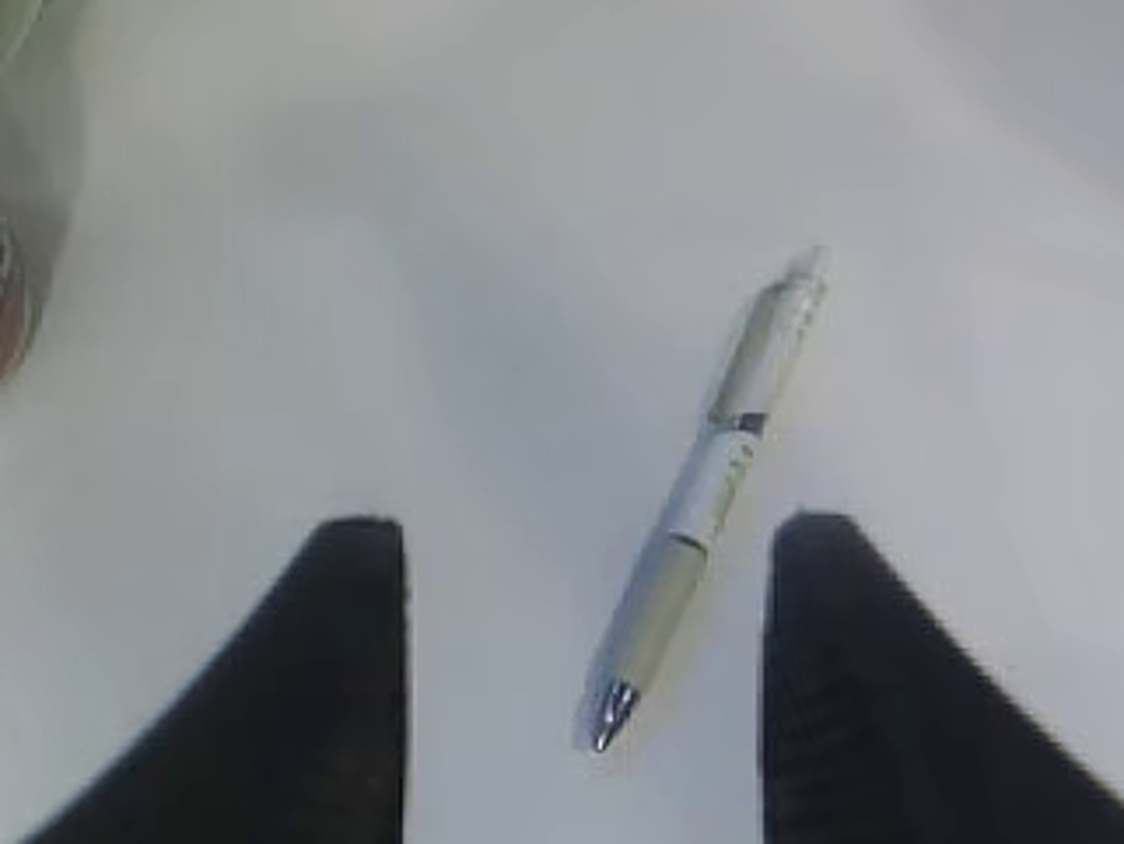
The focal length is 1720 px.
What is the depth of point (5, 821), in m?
0.39
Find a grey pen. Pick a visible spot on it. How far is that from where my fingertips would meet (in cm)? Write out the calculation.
Where the fingertips would meet: pixel (590, 641), depth ≈ 12.0 cm
Grey pen: pixel (786, 313), depth ≈ 46.6 cm
Ahead = object depth − fingertip depth = 46.6 − 12.0 = 34.6 cm
Right of the fingertips ≈ 5.9 cm
Down from the fingertips ≈ 0.2 cm
Distance = √(ahead² + right² + down²) = √(34.6² + 5.9² + 0.2²) = 35.1 cm
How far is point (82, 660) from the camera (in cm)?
40.8
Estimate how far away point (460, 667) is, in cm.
42.1
